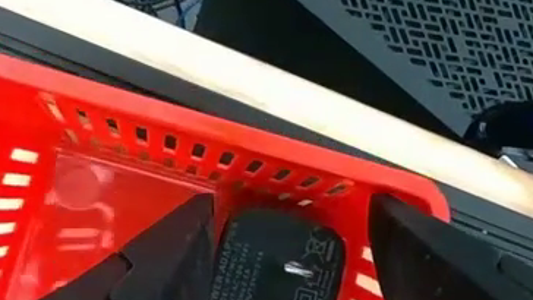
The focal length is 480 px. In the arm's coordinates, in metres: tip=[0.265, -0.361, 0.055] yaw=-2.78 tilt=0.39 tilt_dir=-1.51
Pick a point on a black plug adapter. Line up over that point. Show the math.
Black plug adapter: at (273, 278)
Spot straight below the gripper: (282, 205)
Error right in the picture ≈ -0.003 m
Error up in the picture ≈ -0.017 m
Picture right, in the arm's axes = (cos(yaw), sin(yaw)) = (cos(-2.78), sin(-2.78)) = (-0.935, -0.354)
Picture up, in the arm's axes = (-sin(yaw), cos(yaw)) = (0.354, -0.935)
Move = error right · picture right + error up · picture up = -0.003 · (-0.935, -0.354) + (-0.017) · (0.354, -0.935) = (-0.003, 0.017) m
Target = tip + move = (0.265, -0.361) + (-0.003, 0.017) = (0.262, -0.344) m
Length of the move = √((-0.003)² + 0.017²) = 0.017 m
Lined up before moving (within 0.02 m)? 0.017 < 0.02, so yes
